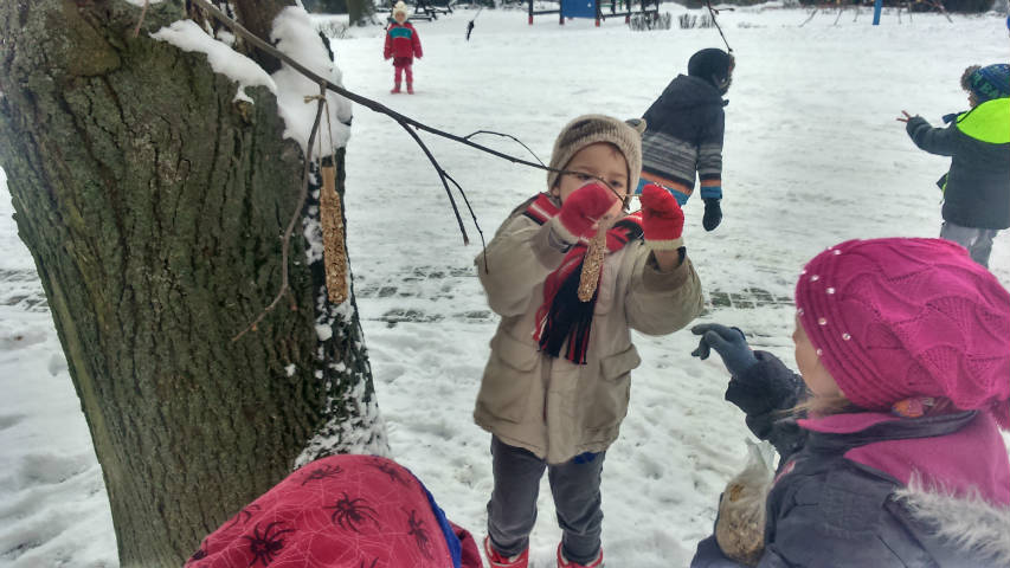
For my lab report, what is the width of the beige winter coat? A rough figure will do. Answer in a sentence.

The breadth of the beige winter coat is about 0.4 metres.

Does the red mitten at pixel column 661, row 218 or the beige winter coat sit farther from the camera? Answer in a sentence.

Between the red mitten at pixel column 661, row 218 and the beige winter coat, the greater distance from the camera belongs to the beige winter coat.

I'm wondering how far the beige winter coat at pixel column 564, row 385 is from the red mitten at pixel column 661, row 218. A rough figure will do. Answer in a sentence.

The segment joining the red mitten at pixel column 661, row 218 and the beige winter coat at pixel column 564, row 385 has a length of 0.4 metres.

